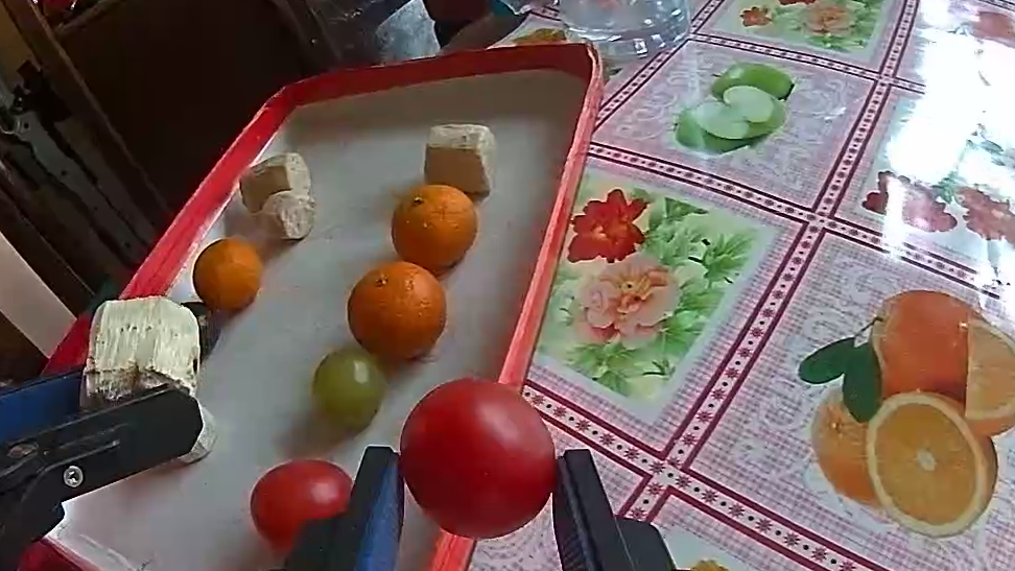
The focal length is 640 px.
Planning a pinch grasp on the red tomato at pixel x=476, y=456: how wide is it? (in millimetres) Answer: roughly 27 millimetres
What is the direct line distance between the tray at pixel x=169, y=537 and the pale cut chunk at pixel x=458, y=149? (in millimetres) Answer: approx 202 millimetres
Tell me the distance from the viewpoint to the pale cut chunk at pixel x=458, y=149. (in millimetres) Answer: 278 millimetres.
Do you think the red tomato at pixel x=476, y=456 or the tray at pixel x=169, y=537 is closer to the camera? Answer: The red tomato is closest.
